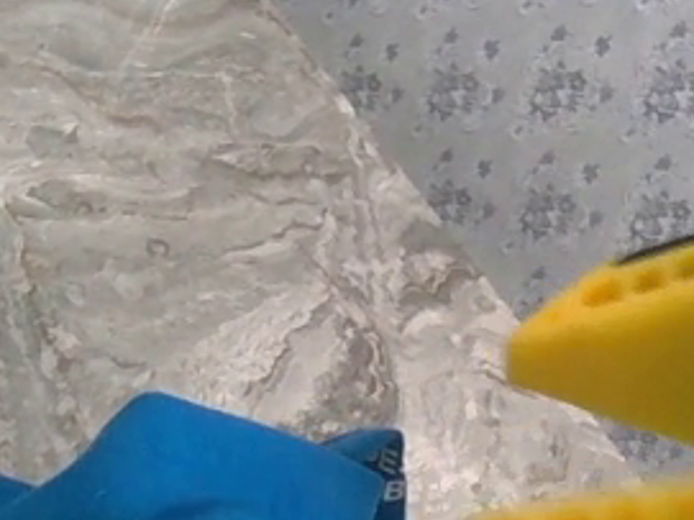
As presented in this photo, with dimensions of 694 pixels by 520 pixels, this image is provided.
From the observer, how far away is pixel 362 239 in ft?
2.15

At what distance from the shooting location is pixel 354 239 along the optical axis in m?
0.65

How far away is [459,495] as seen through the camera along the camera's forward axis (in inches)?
22.08

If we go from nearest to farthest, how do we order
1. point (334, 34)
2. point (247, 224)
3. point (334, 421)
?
point (334, 421)
point (247, 224)
point (334, 34)

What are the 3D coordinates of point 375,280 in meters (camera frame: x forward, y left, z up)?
(0.636, -0.018, -0.014)

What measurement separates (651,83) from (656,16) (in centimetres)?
4.2

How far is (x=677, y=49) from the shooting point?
0.66 metres

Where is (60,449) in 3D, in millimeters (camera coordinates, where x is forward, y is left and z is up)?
(445, 125, -83)

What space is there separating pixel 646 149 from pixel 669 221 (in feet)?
0.17

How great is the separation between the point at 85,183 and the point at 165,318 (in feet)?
0.29

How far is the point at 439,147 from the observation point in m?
0.79

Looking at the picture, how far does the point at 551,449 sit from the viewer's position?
63.0 centimetres

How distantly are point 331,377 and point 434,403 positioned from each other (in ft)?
0.23

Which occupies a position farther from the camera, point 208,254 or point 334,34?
point 334,34

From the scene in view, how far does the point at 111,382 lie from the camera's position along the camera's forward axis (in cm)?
48.1

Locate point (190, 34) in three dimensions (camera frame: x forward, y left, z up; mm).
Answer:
(684, 99, 143)

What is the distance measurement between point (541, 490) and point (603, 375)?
0.37m

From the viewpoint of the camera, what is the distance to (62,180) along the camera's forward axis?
54.5cm

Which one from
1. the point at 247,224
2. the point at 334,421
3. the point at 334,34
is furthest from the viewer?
the point at 334,34

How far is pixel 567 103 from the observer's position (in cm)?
71.7

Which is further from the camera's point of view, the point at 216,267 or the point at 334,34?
the point at 334,34

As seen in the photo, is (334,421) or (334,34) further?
(334,34)

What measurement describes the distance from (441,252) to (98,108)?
9.45 inches
